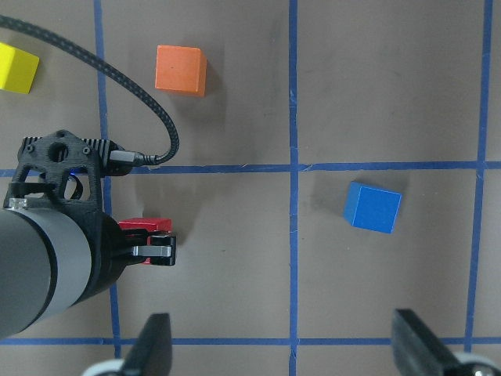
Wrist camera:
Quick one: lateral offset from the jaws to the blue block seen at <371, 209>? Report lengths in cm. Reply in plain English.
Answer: Close to 12.6 centimeters right.
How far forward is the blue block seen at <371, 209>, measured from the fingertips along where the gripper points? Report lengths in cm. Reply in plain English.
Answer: Estimated 26.5 centimeters.
